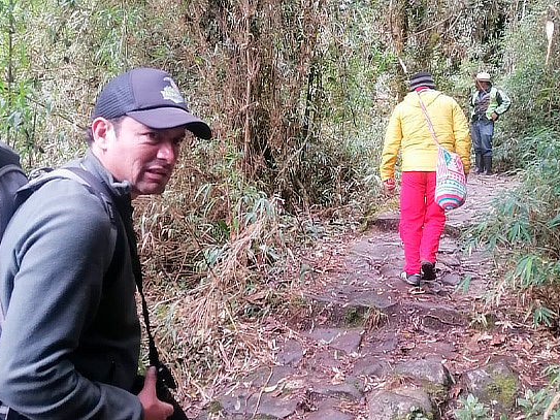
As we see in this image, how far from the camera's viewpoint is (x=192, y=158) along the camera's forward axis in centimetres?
525

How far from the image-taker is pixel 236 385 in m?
3.82

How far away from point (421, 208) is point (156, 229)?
7.99 feet

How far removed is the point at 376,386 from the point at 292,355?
73 centimetres

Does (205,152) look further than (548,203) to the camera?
Yes

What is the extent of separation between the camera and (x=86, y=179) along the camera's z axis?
1329 mm

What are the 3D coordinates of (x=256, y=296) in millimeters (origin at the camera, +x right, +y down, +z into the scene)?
(-196, 715, 4584)

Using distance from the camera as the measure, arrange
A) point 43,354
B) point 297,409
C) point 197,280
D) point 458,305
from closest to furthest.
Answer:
point 43,354, point 297,409, point 458,305, point 197,280

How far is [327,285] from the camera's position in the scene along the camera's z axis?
482 centimetres

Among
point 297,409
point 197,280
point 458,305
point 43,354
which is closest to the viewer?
point 43,354

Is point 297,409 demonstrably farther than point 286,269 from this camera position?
No

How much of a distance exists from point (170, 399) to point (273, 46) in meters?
4.38

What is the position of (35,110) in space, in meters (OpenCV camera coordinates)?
(-2.07, -0.84, 4.72)

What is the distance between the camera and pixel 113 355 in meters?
1.37

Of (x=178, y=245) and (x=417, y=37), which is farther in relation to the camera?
(x=417, y=37)

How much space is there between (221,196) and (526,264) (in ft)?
8.80

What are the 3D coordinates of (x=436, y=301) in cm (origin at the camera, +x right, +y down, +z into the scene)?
(124, 72, 437)

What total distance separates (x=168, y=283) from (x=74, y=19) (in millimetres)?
2708

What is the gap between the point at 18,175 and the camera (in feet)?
4.76

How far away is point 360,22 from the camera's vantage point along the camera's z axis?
6385 millimetres

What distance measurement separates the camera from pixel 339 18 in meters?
5.90

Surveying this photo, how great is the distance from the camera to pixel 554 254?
3999 millimetres

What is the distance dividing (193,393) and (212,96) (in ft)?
9.03
